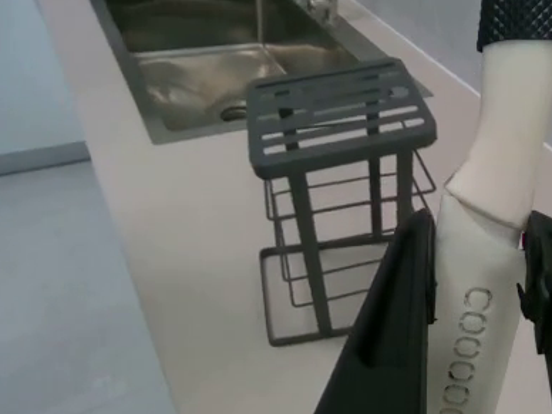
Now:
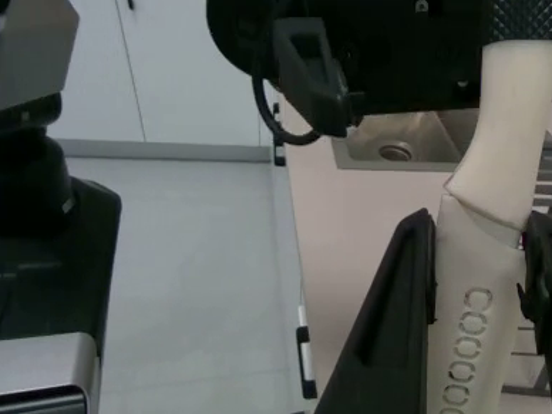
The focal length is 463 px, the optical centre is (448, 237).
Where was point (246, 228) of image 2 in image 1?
[107, 233]
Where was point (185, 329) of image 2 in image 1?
[65, 359]
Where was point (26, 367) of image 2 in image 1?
out of view
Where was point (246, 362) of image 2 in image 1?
[147, 372]
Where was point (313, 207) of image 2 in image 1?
[128, 192]
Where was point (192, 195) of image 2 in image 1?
[28, 213]
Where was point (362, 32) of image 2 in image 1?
out of view
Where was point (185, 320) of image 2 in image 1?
[62, 350]
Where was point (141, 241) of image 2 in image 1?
out of view
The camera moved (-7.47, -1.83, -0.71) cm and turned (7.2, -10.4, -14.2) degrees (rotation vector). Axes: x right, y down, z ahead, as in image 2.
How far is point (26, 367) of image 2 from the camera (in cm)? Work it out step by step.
Match in image 1: out of view, so can't triangulate
Depth by eye ≈ 34.0 cm
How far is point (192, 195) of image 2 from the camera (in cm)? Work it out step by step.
Match in image 1: (28, 213)
Lens distortion: too large to triangulate
Depth by eye ≈ 167.6 cm
